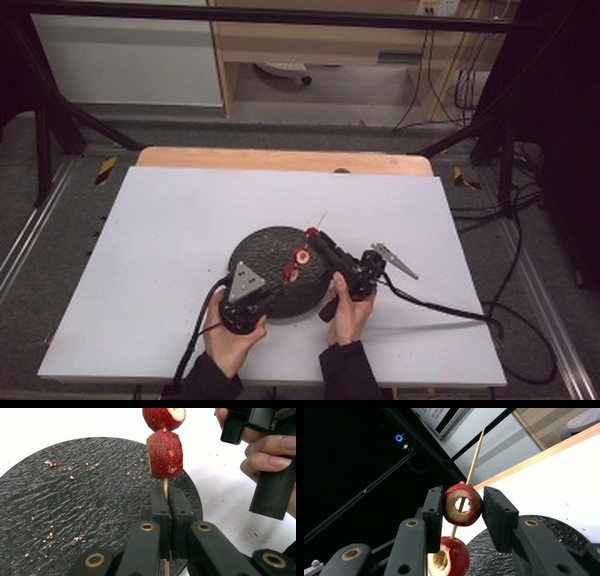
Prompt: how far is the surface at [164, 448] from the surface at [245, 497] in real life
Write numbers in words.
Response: One hundred ninety-one millimetres.

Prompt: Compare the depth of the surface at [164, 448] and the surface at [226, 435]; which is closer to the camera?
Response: The surface at [164, 448].

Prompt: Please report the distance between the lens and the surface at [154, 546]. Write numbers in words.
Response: Sixty millimetres.

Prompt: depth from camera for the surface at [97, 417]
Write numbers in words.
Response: Three hundred nineteen millimetres.

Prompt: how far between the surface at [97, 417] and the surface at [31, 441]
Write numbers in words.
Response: One hundred twenty-seven millimetres.

